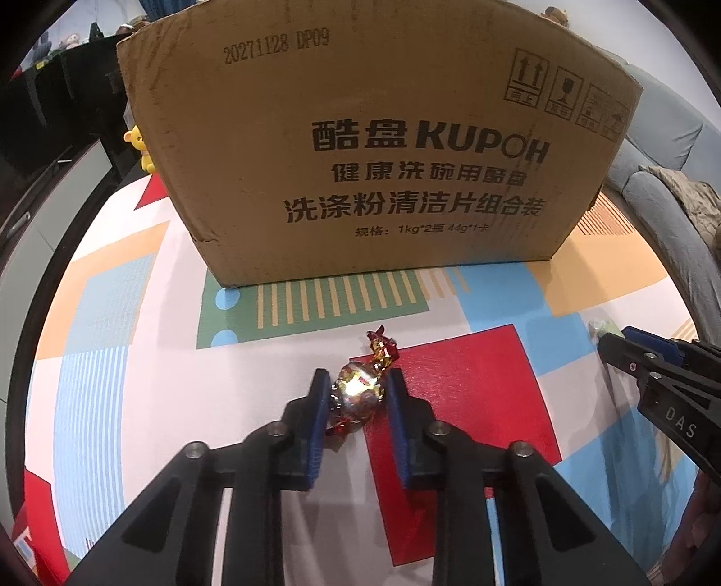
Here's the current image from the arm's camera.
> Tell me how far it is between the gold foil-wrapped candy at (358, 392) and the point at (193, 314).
Approx. 116 millimetres.
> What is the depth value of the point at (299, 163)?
Approx. 94 millimetres.
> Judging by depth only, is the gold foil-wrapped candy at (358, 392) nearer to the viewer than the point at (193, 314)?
Yes.
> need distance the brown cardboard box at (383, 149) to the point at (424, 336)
Approx. 95 millimetres.
